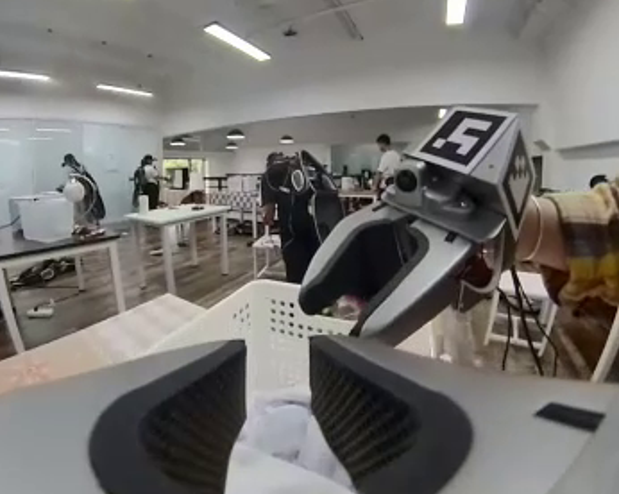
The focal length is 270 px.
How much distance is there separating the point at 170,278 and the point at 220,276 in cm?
69.8

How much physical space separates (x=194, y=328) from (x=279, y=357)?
17.6 cm

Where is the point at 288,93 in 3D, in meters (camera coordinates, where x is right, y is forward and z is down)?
(-0.319, 4.406, -2.792)

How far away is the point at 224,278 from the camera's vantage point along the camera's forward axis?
2.804m

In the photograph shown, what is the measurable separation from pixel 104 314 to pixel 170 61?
526.3 cm

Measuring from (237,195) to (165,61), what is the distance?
349.5 centimetres

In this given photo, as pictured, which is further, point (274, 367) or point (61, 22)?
point (61, 22)

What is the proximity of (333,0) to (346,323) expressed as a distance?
12.564 ft

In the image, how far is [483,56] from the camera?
3110mm

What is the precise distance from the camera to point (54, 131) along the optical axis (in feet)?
11.715

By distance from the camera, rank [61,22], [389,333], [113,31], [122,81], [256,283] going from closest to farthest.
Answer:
[389,333]
[256,283]
[61,22]
[113,31]
[122,81]

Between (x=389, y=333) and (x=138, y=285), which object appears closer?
(x=389, y=333)

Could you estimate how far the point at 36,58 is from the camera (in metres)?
2.693

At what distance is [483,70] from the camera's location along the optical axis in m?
3.200

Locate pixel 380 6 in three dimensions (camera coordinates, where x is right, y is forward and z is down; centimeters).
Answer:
(108.4, 275.8, -317.2)

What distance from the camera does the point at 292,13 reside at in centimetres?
307.7

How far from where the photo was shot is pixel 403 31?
3.373 m

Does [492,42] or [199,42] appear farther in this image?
[199,42]

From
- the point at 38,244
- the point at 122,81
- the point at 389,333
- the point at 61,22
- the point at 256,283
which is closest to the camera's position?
the point at 389,333

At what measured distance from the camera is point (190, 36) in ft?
11.386

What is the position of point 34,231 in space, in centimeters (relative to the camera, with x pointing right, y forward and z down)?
(-172.4, 119.1, -2.8)

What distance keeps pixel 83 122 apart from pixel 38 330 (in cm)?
493.1

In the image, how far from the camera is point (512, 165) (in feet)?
0.485
